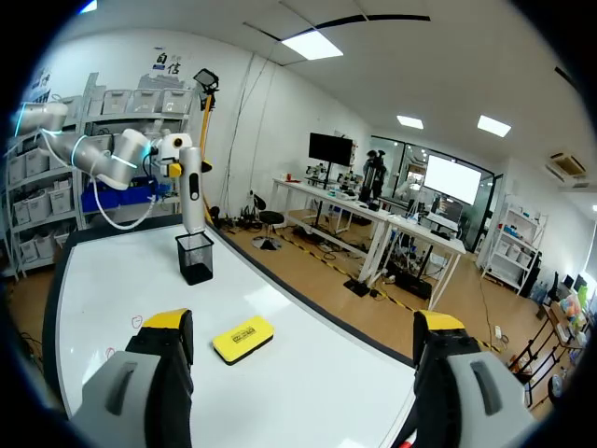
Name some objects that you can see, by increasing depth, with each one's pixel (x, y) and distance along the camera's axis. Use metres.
yellow whiteboard eraser: [232, 345], 0.260 m
black mesh pen holder: [194, 250], 0.376 m
white desk: [455, 247], 1.278 m
white projection screen: [445, 176], 1.568 m
black stool: [269, 218], 2.135 m
black monitor: [338, 150], 2.330 m

